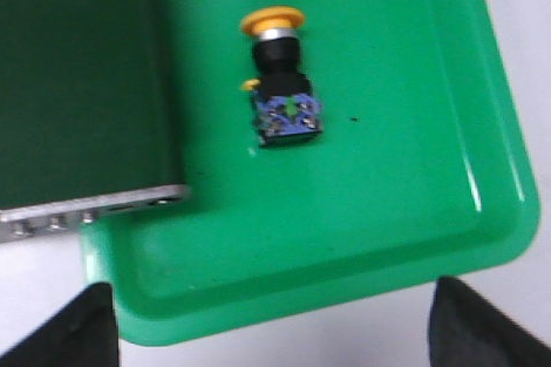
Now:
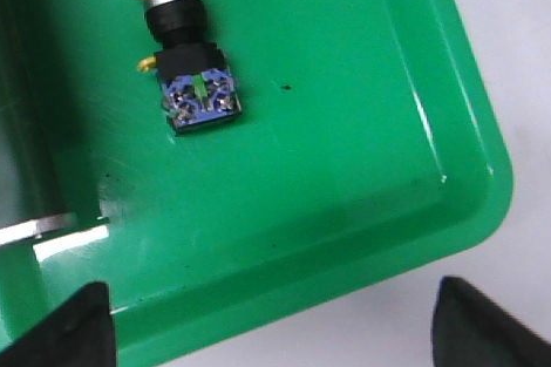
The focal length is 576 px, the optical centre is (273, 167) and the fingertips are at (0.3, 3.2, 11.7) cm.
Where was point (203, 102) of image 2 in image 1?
[291, 119]
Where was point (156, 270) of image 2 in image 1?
[230, 255]
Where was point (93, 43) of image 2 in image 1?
[205, 67]
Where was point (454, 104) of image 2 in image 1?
[494, 147]
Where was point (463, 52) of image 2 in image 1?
[506, 102]
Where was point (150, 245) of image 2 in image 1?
[228, 234]
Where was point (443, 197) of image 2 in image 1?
[478, 224]
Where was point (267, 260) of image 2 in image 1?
[322, 260]
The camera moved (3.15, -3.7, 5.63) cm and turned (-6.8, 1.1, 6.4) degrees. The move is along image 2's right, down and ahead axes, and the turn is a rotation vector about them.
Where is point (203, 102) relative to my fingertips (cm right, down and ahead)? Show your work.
In image 1: (291, 119)
Lens distortion: small
Without the rotation = (291, 119) rotated by (6.8, -1.1, -6.4) degrees = (271, 48)
Shift in x = 271 - 203 = 68 px
Pixels from centre = 271 - 273 = -2 px
Depth = (focal length * move right - pixels from centre * move ahead) / shift = (576 * 3.15 - (-2) * 5.63) / 68 = (1814.4 - (-11.26)) / 68 = 1825.66 / 68 = 26.8 cm
Right of the camera = (x - centre x) * depth / focal length = (203 - 273) * 26.8 / 576 = -3.3 cm
Down from the camera = (y - centre y) * depth / focal length = (102 - 167) * 26.8 / 576 = -3.0 cm
Offset = (right, down, depth) - fingertips = (-3.3, -3.0, 26.8) - (0.3, 3.2, 11.7) = (-3.6, -6.2, 15.1) cm
Would the fingertips close on that exact spot? no
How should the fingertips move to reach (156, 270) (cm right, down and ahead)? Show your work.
In image 1: (230, 255)
Lens distortion: small
Without the rotation = (230, 255) rotated by (6.8, -1.1, -6.4) degrees = (226, 191)
Shift in y = 191 - 270 = -79 px
Pixels from centre = 191 - 167 = 24 px
Depth = (focal length * move down - pixels from centre * move ahead) / shift = (576 * (-3.7) - 24 * 5.63) / (-79) = (-2131.2 - 135.12) / (-79) = -2266.32 / (-79) = 28.7 cm
Right of the camera = (x - centre x) * depth / focal length = (156 - 273) * 28.7 / 576 = -5.8 cm
Down from the camera = (y - centre y) * depth / focal length = (270 - 167) * 28.7 / 576 = 5.1 cm
Offset = (right, down, depth) - fingertips = (-5.8, 5.1, 28.7) - (0.3, 3.2, 11.7) = (-6.1, 1.9, 17.0) cm
Would the fingertips close on that exact spot? no
